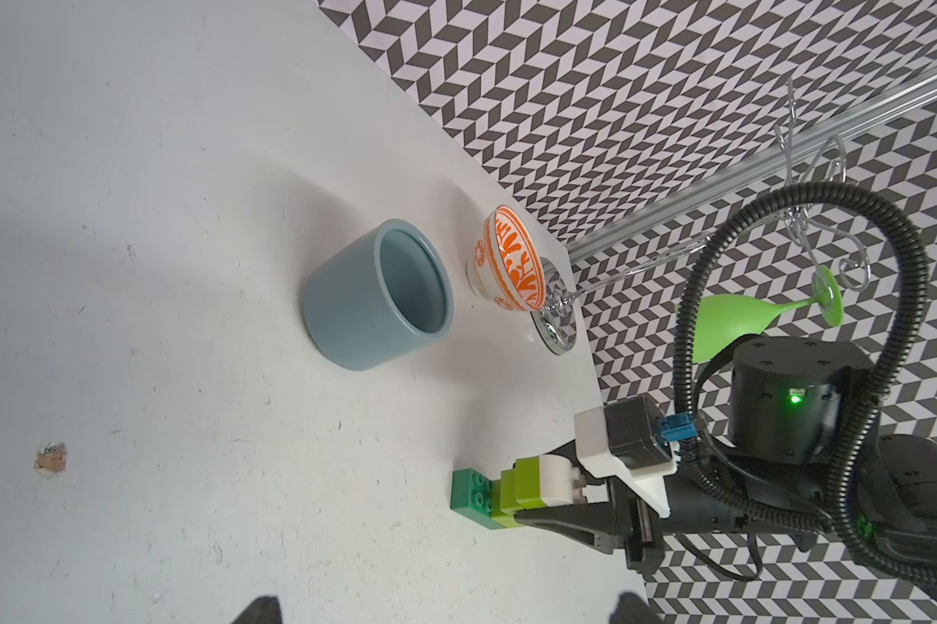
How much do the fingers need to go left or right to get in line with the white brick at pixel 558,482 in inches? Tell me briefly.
Best guess: 4 in to the right.
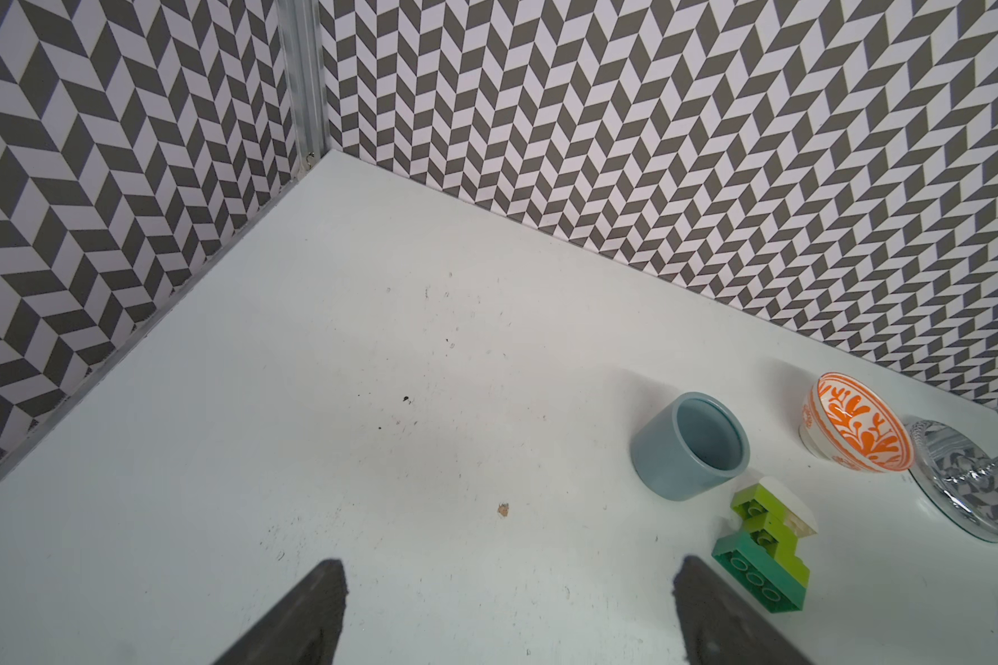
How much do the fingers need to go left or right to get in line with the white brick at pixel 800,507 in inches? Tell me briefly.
Best guess: 12 in to the right.
